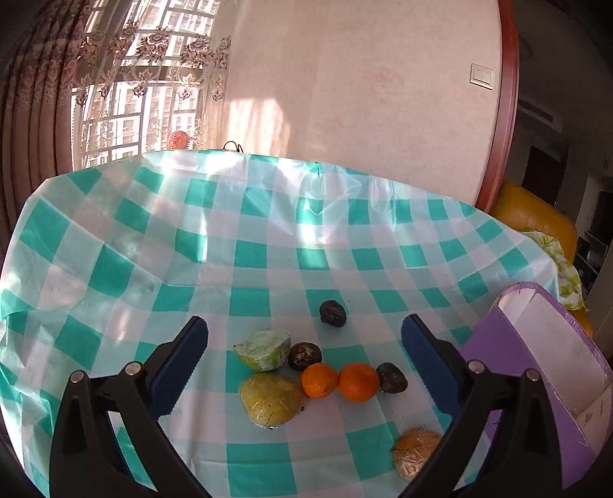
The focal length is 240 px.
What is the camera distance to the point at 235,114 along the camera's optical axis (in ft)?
3.002

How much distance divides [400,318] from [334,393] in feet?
0.587

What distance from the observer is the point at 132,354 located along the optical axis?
0.199m

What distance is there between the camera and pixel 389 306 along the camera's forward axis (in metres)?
0.362

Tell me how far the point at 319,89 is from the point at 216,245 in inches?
35.15

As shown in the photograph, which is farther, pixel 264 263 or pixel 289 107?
pixel 289 107

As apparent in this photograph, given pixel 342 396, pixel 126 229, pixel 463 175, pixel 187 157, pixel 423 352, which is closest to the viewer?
pixel 423 352

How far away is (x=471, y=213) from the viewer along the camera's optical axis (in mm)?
512

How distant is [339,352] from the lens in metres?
0.272

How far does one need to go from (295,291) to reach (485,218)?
50.6cm

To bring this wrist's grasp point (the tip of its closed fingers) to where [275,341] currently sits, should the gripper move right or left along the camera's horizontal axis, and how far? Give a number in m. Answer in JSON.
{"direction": "left", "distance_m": 0.030}

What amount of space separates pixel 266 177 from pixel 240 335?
1.011ft

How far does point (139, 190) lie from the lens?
325 millimetres

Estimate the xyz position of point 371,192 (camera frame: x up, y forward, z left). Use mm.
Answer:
(134, 506, -148)

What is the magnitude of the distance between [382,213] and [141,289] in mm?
492

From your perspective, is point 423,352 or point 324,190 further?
point 324,190

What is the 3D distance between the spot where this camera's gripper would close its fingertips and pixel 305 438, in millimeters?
145

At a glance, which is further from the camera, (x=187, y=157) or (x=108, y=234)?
(x=187, y=157)

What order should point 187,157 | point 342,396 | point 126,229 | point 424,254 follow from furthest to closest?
point 424,254 → point 187,157 → point 126,229 → point 342,396

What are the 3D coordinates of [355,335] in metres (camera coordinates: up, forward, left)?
(-0.113, 0.300, -0.068)

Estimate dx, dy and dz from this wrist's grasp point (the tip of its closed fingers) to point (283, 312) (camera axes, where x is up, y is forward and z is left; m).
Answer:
(-0.049, 0.189, 0.030)

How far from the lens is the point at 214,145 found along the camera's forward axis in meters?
1.060

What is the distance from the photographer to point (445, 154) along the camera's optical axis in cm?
67.7

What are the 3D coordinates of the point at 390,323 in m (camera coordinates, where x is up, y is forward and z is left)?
(-0.108, 0.330, -0.128)

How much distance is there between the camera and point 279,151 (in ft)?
3.075

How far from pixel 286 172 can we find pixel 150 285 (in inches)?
12.82

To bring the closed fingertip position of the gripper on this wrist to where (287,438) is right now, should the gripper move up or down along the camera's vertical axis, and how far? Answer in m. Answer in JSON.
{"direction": "down", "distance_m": 0.138}
